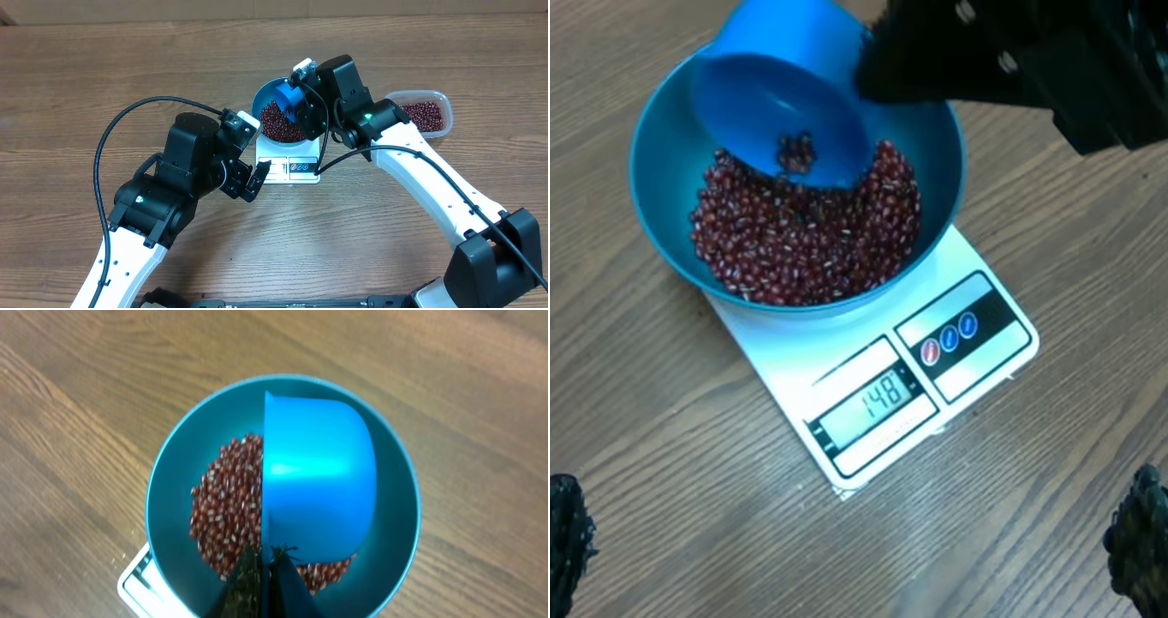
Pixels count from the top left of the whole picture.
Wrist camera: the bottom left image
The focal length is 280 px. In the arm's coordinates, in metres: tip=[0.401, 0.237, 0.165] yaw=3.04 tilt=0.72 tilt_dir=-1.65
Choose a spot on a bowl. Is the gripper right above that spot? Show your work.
Bowl: pixel (171, 498)
Spot straight below the gripper: (275, 552)
Error right in the image ≈ -0.072 m
Error up in the image ≈ 0.037 m
Image right, in the arm's axes = (cos(yaw), sin(yaw)) = (cos(3.04), sin(3.04)) = (-0.995, 0.101)
Image up, in the arm's axes = (-sin(yaw), cos(yaw)) = (-0.101, -0.995)
Move = error right × image right + error up × image up = -0.072 × (-0.995, 0.101) + 0.037 × (-0.101, -0.995) = (0.068, -0.044) m
Target = tip + move = (0.401, 0.237) + (0.068, -0.044) = (0.469, 0.193) m
Distance to move = √(0.068² + (-0.044)²) = 0.081 m
Lined up (within 0.02 m)? 0.081 ≥ 0.02, so no
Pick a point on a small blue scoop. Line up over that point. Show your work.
Small blue scoop: pixel (317, 481)
Spot straight below the gripper: (275, 552)
Error right in the image ≈ 0.017 m
Error up in the image ≈ 0.029 m
Image right, in the arm's axes = (cos(yaw), sin(yaw)) = (cos(3.04), sin(3.04)) = (-0.995, 0.101)
Image up, in the arm's axes = (-sin(yaw), cos(yaw)) = (-0.101, -0.995)
Move = error right × image right + error up × image up = 0.017 × (-0.995, 0.101) + 0.029 × (-0.101, -0.995) = (-0.020, -0.027) m
Target = tip + move = (0.401, 0.237) + (-0.020, -0.027) = (0.381, 0.210) m
Distance to move = √((-0.020)² + (-0.027)²) = 0.034 m
Lined up before moving (within 0.02 m)? 0.034 ≥ 0.02, so no
